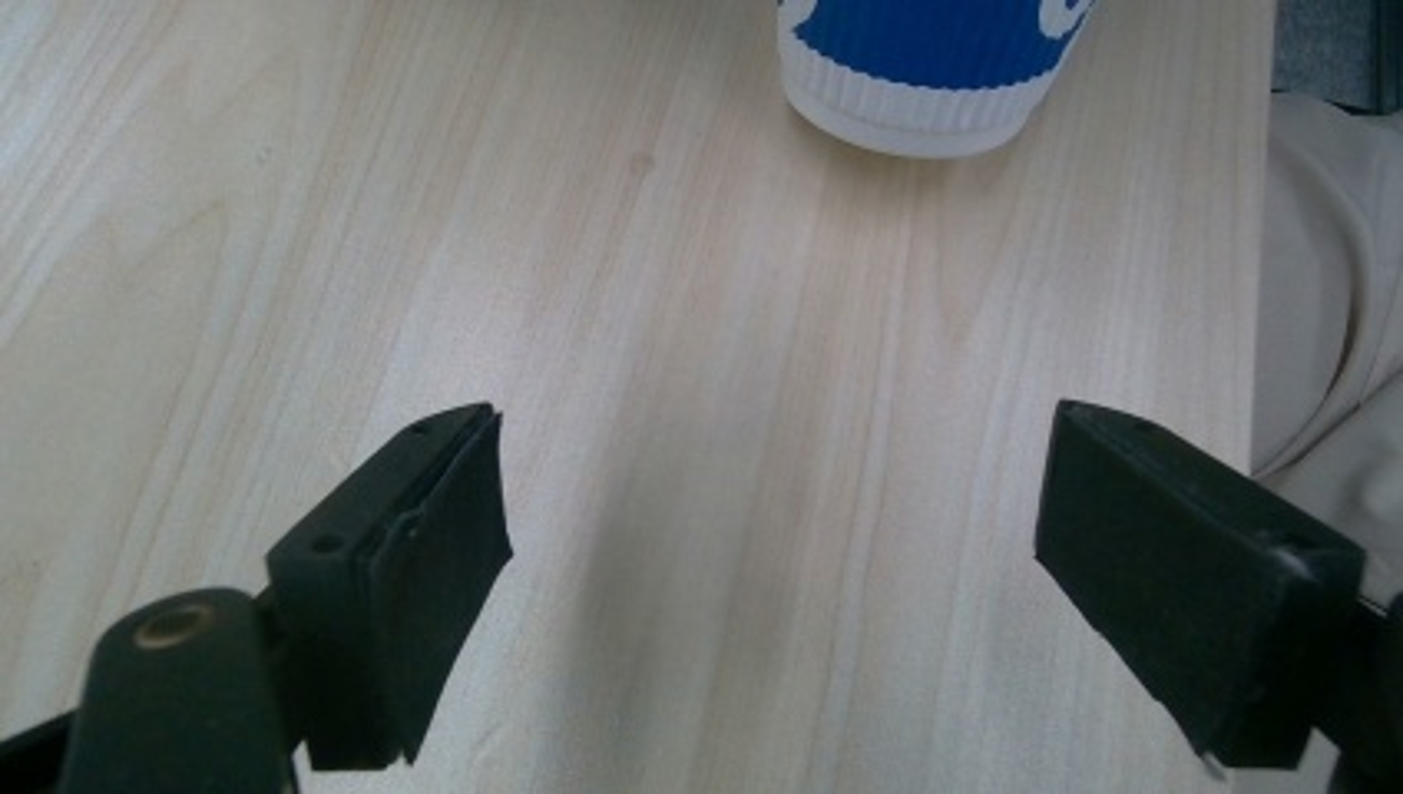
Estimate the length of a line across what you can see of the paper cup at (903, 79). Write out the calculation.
Actual size ≈ 5.2 cm
Edge pixels: (785, 79), (1050, 79)
Apparent size = 1050 - 785 = 265 px
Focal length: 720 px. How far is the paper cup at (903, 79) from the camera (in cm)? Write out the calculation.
Depth = focal length · actual size / apparent size = 720 · 5.2 / 265 = 14.1 cm
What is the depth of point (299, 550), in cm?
6.4
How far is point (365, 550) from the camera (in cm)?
6.5
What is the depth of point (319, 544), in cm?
6.6
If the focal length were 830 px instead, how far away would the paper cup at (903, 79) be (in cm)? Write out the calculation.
Depth = focal length · actual size / apparent size = 830 · 5.2 / 265 = 16.3 cm
